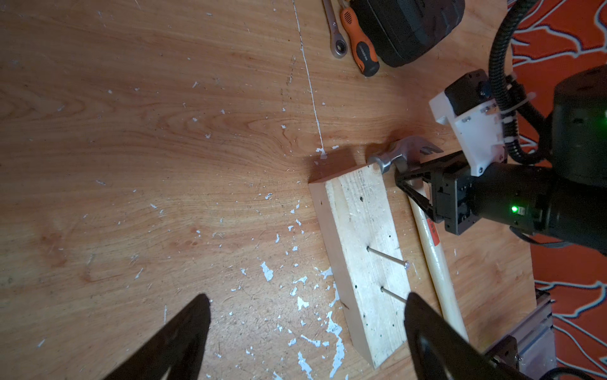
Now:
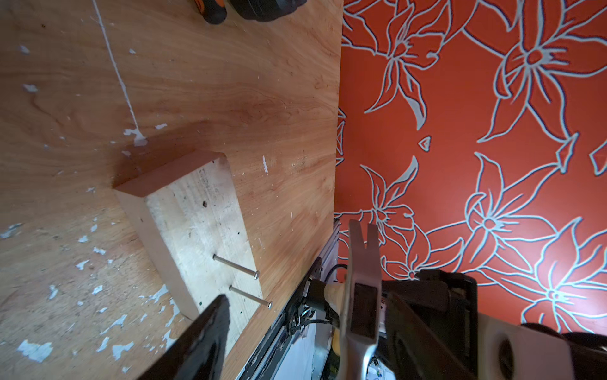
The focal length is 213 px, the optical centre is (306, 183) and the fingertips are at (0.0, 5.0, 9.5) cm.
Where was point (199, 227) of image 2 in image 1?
[357, 216]
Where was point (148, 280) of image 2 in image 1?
[321, 257]
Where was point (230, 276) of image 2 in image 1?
[382, 276]
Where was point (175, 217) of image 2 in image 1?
[341, 202]
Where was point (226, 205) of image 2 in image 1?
[378, 205]
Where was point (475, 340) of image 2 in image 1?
out of view
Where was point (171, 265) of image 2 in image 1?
[337, 240]
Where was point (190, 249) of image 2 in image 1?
[350, 232]
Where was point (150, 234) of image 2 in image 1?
[325, 213]
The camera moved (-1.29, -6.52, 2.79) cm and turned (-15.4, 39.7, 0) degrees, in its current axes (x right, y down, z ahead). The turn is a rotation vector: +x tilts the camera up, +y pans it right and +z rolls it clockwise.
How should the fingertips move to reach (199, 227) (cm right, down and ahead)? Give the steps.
In image 1: (357, 216)
Lens distortion: small
Without the rotation = (357, 216) rotated by (15.4, -39.7, 0) degrees = (200, 156)
Parallax in y = 156 − 227 = -71 px
Pixels from centre = 156 − 183 = -27 px
Depth = (focal length × move down − pixels from centre × move ahead) ÷ parallax = (213 × (-6.52) − (-27) × 2.79) ÷ (-71) = (-1388.76 − (-75.33)) ÷ (-71) = -1313.43 ÷ (-71) = 18.5 cm
Right of the camera ≈ -9.4 cm
Down from the camera ≈ 3.5 cm
From the fingertips = (right, down, depth) − fingertips = (-9.4, 3.5, 18.5) − (0.0, 5.0, 9.5) = (-9.4, -1.5, 9.0) cm
Between the fingers? no
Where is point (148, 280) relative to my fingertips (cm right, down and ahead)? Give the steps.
In image 1: (321, 257)
Lens distortion: small
Without the rotation = (321, 257) rotated by (15.4, -39.7, 0) degrees = (157, 204)
Parallax in y = 204 − 280 = -76 px
Pixels from centre = 204 − 183 = 21 px
Depth = (focal length × move down − pixels from centre × move ahead) ÷ parallax = (213 × (-6.52) − 21 × 2.79) ÷ (-76) = (-1388.76 − 58.59) ÷ (-76) = -1447.35 ÷ (-76) = 19.0 cm
Right of the camera ≈ -14.2 cm
Down from the camera ≈ 8.1 cm
From the fingertips = (right, down, depth) − fingertips = (-14.2, 8.1, 19.0) − (0.0, 5.0, 9.5) = (-14.2, 3.1, 9.5) cm
Between the fingers? no
